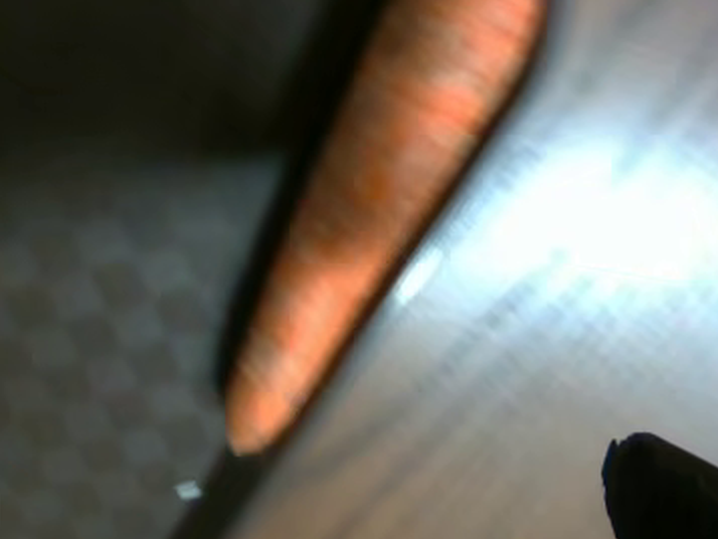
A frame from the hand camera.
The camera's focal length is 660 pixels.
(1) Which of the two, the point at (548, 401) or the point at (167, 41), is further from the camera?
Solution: The point at (548, 401).
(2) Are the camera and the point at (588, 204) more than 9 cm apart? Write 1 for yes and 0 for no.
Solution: 1
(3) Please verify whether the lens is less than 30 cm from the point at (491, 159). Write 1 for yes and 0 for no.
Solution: 1
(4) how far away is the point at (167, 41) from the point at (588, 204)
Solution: Approximately 11 cm.
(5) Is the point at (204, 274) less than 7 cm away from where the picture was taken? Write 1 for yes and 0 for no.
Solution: 0
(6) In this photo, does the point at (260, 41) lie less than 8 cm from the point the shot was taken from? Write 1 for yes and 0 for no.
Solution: 0
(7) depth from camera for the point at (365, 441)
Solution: Approximately 19 cm.
